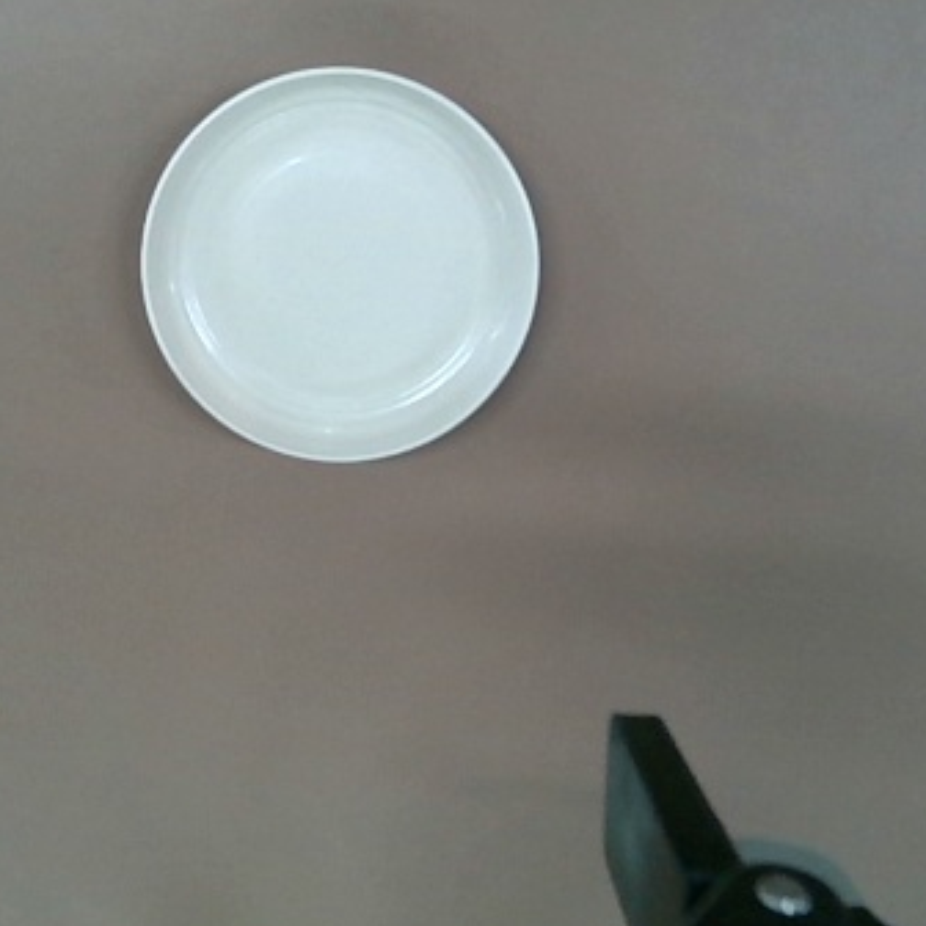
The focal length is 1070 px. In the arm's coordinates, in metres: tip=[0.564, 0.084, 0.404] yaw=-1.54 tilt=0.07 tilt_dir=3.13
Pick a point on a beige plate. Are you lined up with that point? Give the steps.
Beige plate: at (337, 263)
Where the gripper would land: (347, 324)
Gap right in the picture: about -0.005 m
Gap up in the picture: about 0.032 m
Picture right, in the arm's axes = (cos(yaw), sin(yaw)) = (cos(-1.54), sin(-1.54)) = (0.031, -1.000)
Picture up, in the arm's axes = (-sin(yaw), cos(yaw)) = (1.000, 0.031)
Move = gap right * picture right + gap up * picture up = -0.005 * (0.031, -1.000) + 0.032 * (1.000, 0.031) = (0.032, 0.006) m
Target = tip + move = (0.564, 0.084) + (0.032, 0.006) = (0.596, 0.090) m
Length of the move = sqrt(0.032^2 + 0.006^2) = 0.033 m
Lined up (within 0.02 m)? 0.033 >= 0.02, so no
